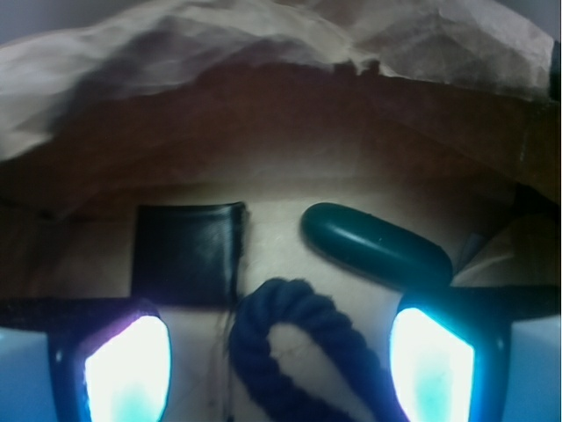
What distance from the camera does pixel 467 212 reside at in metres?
0.139

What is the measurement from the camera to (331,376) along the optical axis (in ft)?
0.395

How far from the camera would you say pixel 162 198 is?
0.470ft

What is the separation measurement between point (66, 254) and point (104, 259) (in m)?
0.020

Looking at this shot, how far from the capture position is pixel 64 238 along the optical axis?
13.7 cm

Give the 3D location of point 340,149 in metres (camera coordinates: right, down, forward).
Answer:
(0.038, -0.034, 0.148)

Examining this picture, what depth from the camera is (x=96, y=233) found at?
138mm

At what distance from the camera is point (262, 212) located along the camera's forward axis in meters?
0.141

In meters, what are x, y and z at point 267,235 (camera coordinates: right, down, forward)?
(0.000, 0.009, 0.137)

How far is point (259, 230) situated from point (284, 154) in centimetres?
4.2

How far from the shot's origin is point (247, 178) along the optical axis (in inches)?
5.74

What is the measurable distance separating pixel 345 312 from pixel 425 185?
7.5cm

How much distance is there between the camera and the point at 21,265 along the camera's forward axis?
13.3cm

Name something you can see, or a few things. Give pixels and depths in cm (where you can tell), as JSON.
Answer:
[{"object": "dark blue rope", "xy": [253, 341]}, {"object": "dark green oval case", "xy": [375, 246], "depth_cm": 12.7}]
